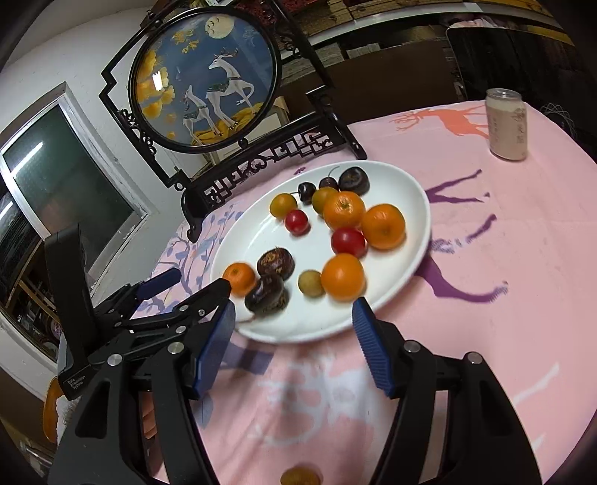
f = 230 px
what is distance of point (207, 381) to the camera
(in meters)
0.071 meters
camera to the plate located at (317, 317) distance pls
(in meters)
0.190 meters
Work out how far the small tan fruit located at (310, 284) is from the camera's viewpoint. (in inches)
7.7 inches
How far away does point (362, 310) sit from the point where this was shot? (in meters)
0.107 meters
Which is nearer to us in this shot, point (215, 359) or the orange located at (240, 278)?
point (215, 359)
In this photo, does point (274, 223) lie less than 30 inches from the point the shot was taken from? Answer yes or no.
yes
